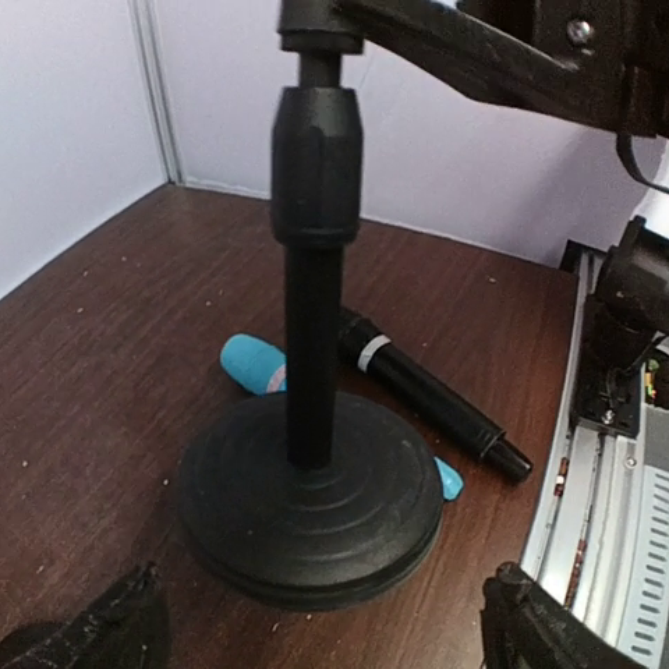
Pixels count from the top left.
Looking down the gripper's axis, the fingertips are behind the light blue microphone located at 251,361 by 29.6 cm.
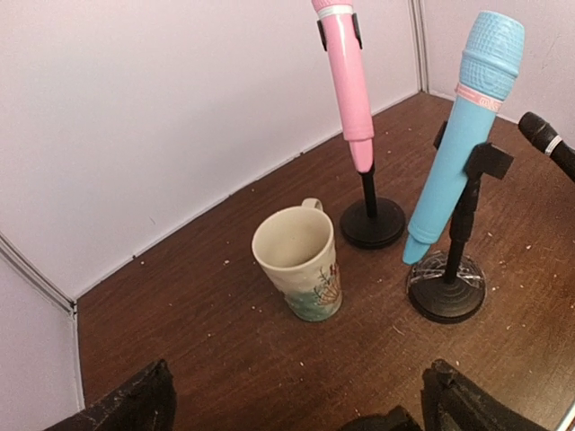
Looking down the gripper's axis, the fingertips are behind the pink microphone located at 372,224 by 37.1 cm.
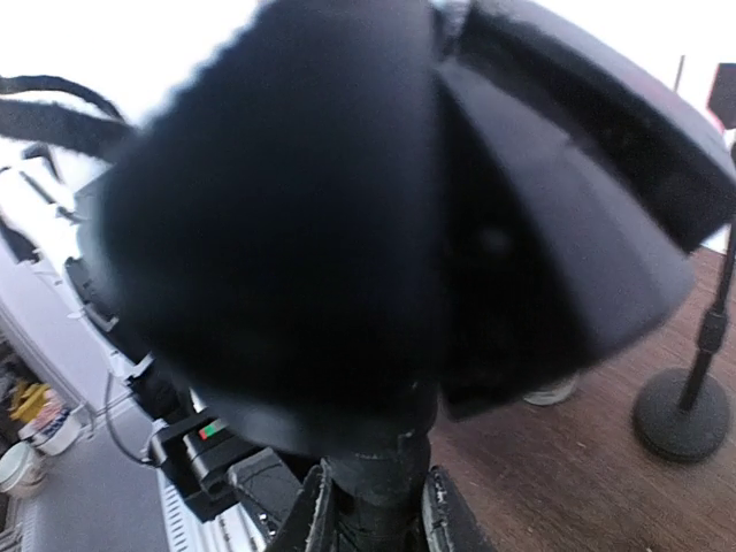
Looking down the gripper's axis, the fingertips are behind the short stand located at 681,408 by 14.4 cm.
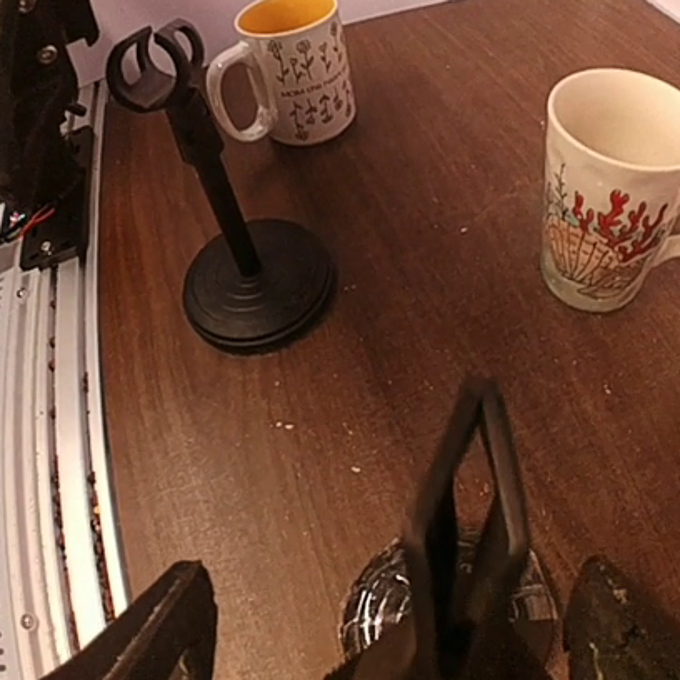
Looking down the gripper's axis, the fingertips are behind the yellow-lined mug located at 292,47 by 38.9 cm.
